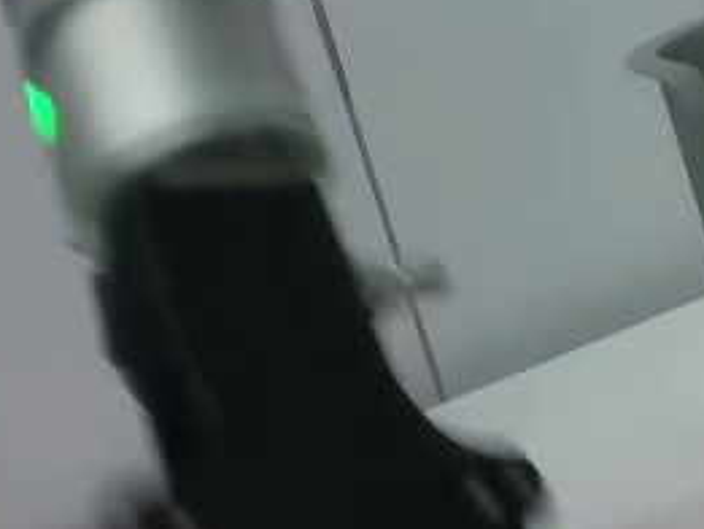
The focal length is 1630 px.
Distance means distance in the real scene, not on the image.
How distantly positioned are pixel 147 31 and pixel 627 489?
0.352m

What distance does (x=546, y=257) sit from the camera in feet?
2.880

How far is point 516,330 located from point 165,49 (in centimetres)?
50.6

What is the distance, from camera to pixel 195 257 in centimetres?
38.3

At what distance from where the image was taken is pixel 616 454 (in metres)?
0.713

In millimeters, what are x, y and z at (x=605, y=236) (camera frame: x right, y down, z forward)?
(137, -15, 883)

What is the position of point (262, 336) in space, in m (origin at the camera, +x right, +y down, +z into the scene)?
(-0.021, 0.017, 0.379)

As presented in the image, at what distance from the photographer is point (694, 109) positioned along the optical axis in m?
0.447

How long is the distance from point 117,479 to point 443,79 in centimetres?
26.5

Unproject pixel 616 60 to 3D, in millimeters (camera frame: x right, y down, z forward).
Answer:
(141, -109, 863)

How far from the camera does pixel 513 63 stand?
85.3 centimetres

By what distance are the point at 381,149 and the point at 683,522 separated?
0.287 m

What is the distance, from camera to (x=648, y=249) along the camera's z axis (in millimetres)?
889

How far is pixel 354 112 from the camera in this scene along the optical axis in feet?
2.759

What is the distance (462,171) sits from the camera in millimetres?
859

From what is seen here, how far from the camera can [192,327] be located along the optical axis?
37.4 cm
